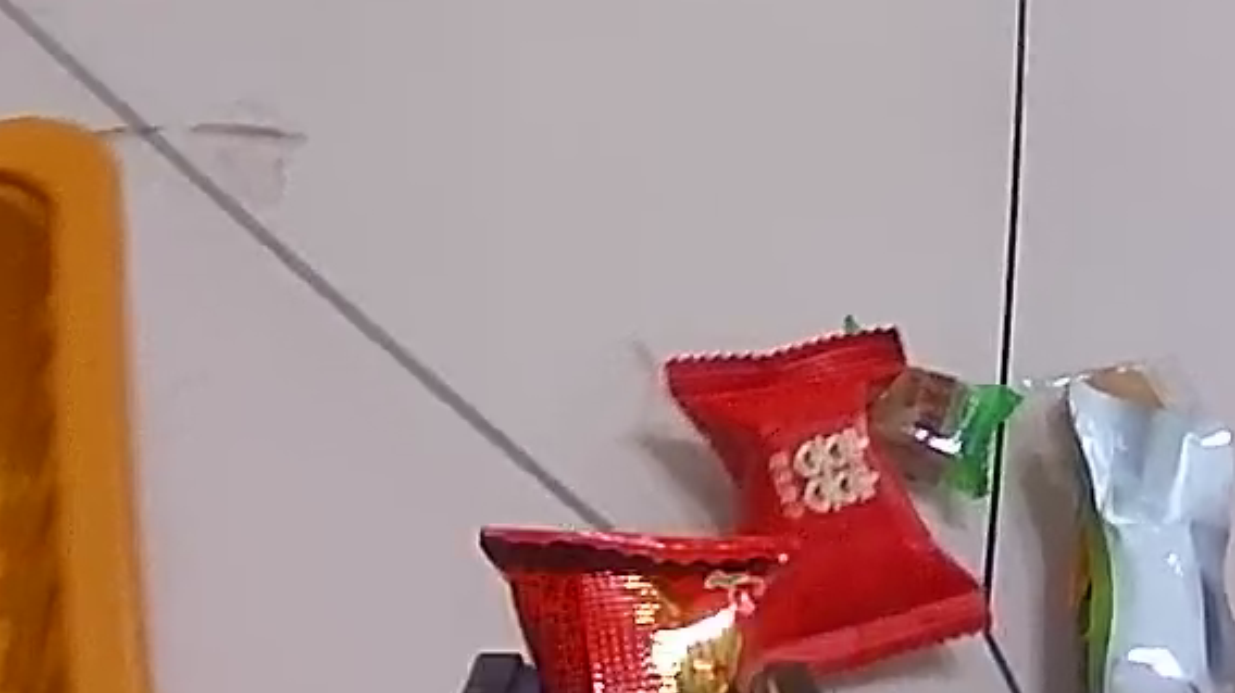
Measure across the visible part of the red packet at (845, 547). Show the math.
Physical size ≈ 6.5 cm
Opposite edges: (781, 351), (882, 659)
Apparent size = √((882 - 781)² + (659 - 351)²) = 324 px
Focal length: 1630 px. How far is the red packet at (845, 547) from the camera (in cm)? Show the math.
Distance = focal length · physical size / apparent size = 1630 · 6.5 / 324 = 32.7 cm
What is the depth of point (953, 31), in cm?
46.3
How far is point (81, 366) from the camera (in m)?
0.249
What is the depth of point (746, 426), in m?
0.318
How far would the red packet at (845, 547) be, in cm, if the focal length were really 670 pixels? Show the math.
Distance = focal length · physical size / apparent size = 670 · 6.5 / 324 = 13.4 cm
